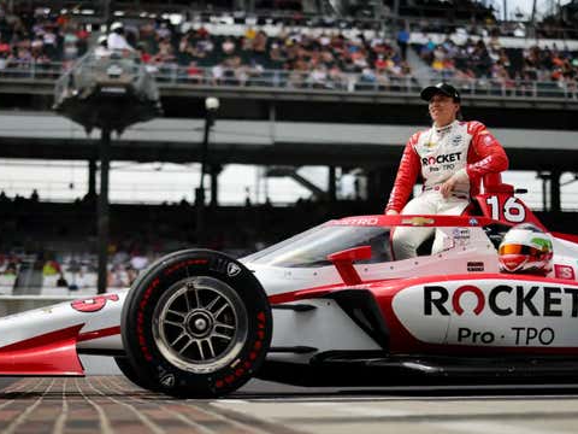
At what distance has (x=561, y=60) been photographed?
108 ft

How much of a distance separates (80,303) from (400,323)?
1.73 meters

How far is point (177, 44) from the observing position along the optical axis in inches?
1257

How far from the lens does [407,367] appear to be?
5.22m

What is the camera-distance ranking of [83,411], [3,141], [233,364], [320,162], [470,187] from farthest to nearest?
1. [320,162]
2. [3,141]
3. [470,187]
4. [233,364]
5. [83,411]

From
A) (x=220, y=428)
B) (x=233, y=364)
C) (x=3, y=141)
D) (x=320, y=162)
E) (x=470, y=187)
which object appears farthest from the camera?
(x=320, y=162)

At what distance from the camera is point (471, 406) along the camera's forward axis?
4213 millimetres

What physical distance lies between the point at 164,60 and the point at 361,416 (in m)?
27.8

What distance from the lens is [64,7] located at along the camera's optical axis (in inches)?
1276

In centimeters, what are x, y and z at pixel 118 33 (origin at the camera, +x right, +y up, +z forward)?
(-399, 431, 2322)

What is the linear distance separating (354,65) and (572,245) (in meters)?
25.5

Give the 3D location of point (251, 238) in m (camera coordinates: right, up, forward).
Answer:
(-1.03, -0.57, 27.04)

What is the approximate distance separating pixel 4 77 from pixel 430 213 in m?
24.3

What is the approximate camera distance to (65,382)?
671 cm

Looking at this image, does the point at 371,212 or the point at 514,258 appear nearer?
the point at 514,258

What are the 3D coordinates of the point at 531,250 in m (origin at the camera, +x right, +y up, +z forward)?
(1.39, -0.19, 5.76)

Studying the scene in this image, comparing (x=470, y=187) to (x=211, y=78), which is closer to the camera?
(x=470, y=187)

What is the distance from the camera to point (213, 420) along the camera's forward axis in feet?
11.4

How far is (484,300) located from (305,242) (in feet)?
3.43

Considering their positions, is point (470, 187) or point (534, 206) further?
point (534, 206)

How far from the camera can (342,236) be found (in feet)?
18.7

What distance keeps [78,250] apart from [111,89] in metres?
4.28

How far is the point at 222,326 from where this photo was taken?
502cm
